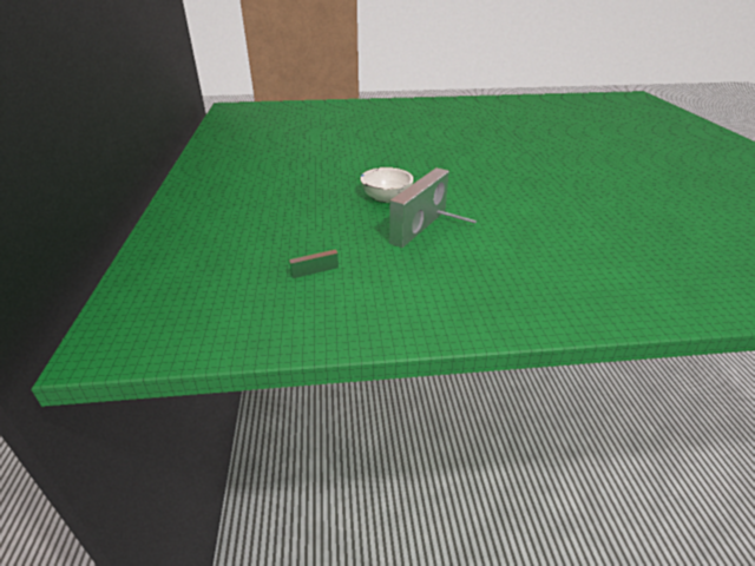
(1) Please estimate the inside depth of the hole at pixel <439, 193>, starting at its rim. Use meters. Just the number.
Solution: 0.009
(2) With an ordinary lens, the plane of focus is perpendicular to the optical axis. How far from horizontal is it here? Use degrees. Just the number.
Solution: 54
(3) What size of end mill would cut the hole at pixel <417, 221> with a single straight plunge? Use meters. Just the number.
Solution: 0.036
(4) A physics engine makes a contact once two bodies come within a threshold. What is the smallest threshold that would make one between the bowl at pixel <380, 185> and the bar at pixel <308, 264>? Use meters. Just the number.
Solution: 0.189
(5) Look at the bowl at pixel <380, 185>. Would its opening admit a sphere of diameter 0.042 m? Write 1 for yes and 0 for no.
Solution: 1
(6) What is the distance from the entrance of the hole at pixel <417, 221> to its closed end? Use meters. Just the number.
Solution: 0.005
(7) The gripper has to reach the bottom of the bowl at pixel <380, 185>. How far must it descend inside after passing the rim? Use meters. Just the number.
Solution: 0.033
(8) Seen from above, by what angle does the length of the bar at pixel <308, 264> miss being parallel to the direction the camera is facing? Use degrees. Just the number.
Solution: 66
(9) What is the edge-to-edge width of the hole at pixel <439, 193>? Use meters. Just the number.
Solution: 0.036
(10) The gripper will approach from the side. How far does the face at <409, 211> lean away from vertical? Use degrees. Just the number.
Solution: 3
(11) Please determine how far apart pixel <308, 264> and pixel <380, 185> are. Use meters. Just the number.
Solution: 0.294
